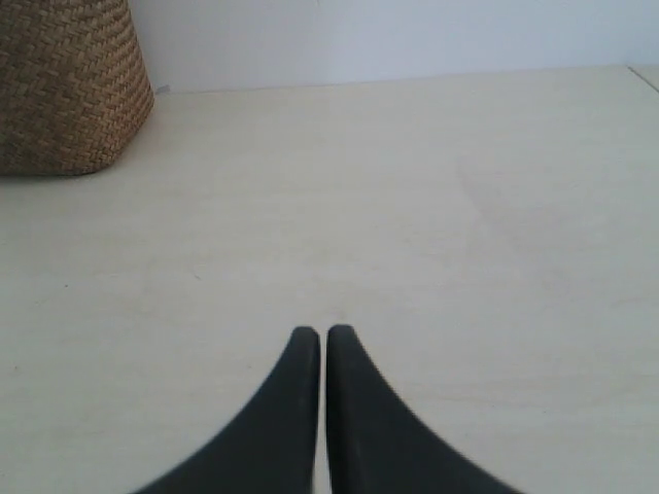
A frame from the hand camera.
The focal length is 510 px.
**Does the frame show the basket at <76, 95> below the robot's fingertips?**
no

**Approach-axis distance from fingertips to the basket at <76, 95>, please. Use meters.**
0.363 meters

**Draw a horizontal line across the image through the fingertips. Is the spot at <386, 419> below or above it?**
below

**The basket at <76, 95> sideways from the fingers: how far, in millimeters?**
216 millimeters to the left

